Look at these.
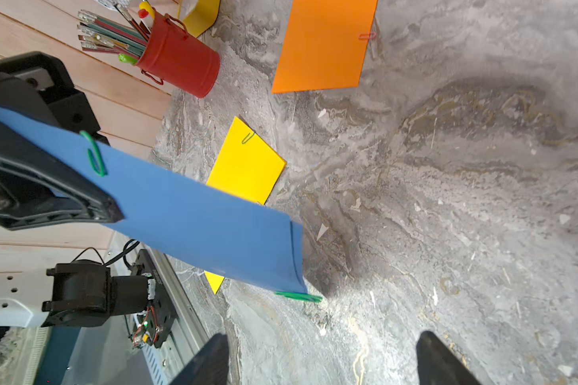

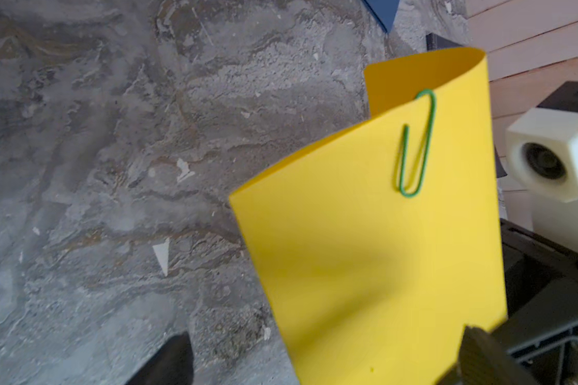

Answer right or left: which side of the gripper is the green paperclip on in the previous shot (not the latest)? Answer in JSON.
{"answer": "left"}

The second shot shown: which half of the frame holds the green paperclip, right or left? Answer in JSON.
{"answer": "right"}

